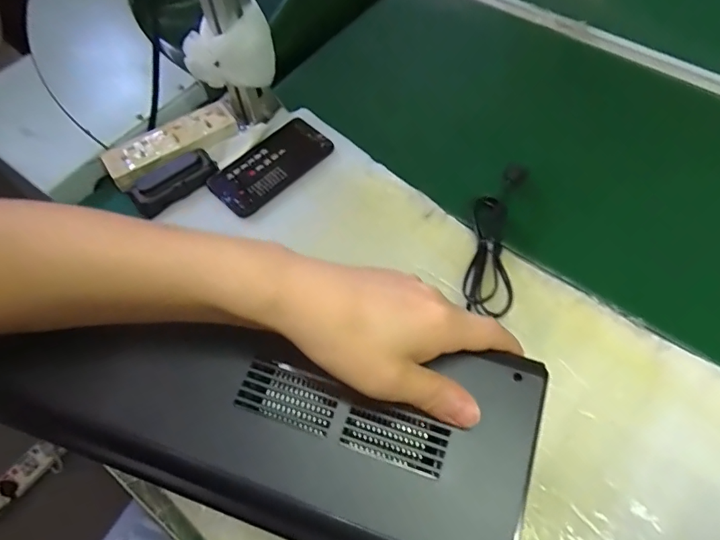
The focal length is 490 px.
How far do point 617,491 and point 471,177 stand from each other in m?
0.71

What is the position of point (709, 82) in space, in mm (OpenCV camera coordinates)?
(504, -271, 709)

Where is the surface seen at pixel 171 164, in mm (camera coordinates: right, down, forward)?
(-230, -128, 598)

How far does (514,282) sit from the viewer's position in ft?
1.67

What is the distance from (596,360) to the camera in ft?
1.59

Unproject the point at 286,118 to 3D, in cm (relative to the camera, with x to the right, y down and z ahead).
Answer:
(-9.8, -20.1, 65.1)

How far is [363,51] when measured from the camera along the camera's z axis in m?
0.80

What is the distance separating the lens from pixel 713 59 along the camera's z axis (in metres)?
0.93

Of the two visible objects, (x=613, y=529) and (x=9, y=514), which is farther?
(x=9, y=514)

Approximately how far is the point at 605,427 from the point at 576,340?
3.31 inches

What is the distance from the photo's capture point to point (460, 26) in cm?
82.1

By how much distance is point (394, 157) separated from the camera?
921 mm

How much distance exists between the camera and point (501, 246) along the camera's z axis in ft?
1.84

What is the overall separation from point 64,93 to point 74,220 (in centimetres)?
68.4

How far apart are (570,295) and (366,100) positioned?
495 mm

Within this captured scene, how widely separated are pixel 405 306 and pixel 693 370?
377 mm

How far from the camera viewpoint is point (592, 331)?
1.635 ft

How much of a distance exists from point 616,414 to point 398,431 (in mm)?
289

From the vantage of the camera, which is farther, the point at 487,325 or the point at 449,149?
the point at 449,149

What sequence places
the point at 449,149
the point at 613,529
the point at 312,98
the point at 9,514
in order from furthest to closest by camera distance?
1. the point at 9,514
2. the point at 449,149
3. the point at 312,98
4. the point at 613,529

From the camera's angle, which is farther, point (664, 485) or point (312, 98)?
point (312, 98)

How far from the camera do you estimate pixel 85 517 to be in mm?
1206

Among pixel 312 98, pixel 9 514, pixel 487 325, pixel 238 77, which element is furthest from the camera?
pixel 9 514
